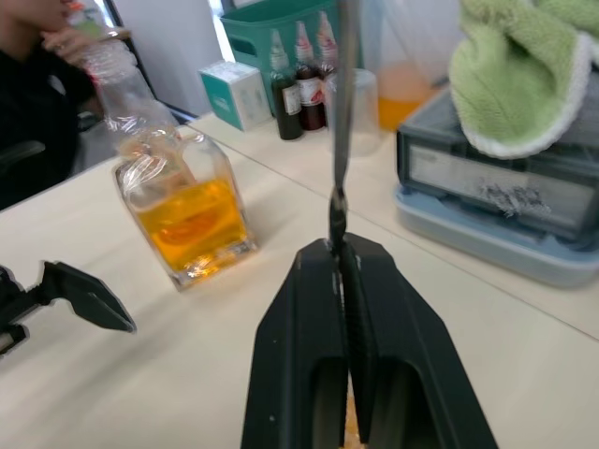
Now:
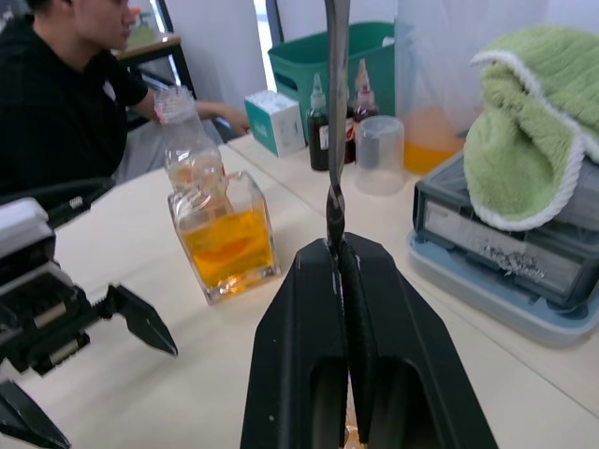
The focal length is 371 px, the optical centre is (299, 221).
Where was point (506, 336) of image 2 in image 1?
[514, 283]
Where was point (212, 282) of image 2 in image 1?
[180, 266]
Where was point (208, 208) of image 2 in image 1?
[163, 177]
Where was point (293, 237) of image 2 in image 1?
[268, 209]
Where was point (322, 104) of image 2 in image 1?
[285, 64]
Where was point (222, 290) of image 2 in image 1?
[192, 273]
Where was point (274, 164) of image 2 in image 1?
[240, 139]
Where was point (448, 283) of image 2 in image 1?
[444, 234]
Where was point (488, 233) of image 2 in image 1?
[483, 171]
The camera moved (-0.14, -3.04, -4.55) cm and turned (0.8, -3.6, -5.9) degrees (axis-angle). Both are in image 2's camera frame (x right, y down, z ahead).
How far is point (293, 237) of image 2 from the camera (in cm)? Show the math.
Same point in image 1: (268, 209)
Lens distortion: small
Without the rotation = (268, 209) rotated by (-0.8, 3.6, 5.9) degrees = (292, 212)
Parallax in y = 212 - 237 = -25 px
Pixels from centre = 212 - 221 = -9 px
Depth = (focal length * move down - pixels from centre * move ahead) / parallax = (371 * (-3.04) - (-9) * (-4.55)) / (-25) = (-1127.84 - 40.95) / (-25) = -1168.79 / (-25) = 46.8 cm
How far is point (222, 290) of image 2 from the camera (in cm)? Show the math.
Same point in image 1: (192, 273)
Lens distortion: small
Without the rotation = (192, 273) rotated by (-0.8, 3.6, 5.9) degrees = (212, 267)
Parallax in y = 267 - 290 = -23 px
Pixels from centre = 267 - 221 = 46 px
Depth = (focal length * move down - pixels from centre * move ahead) / parallax = (371 * (-3.04) - 46 * (-4.55)) / (-23) = (-1127.84 - (-209.3)) / (-23) = -918.54 / (-23) = 39.9 cm
